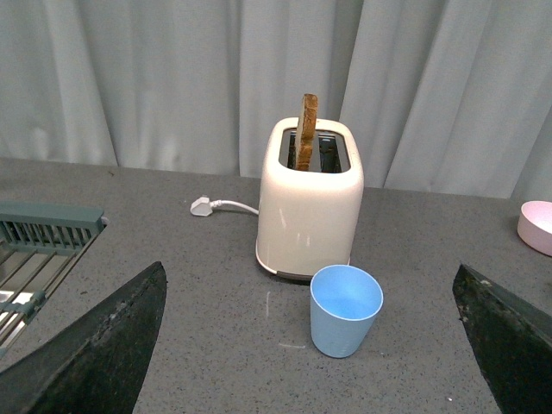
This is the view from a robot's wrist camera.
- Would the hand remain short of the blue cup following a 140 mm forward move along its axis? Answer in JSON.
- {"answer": true}
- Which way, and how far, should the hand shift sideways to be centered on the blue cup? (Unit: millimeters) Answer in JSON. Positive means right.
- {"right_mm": 75}
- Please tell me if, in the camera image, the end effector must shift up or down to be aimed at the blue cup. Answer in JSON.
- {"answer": "down"}
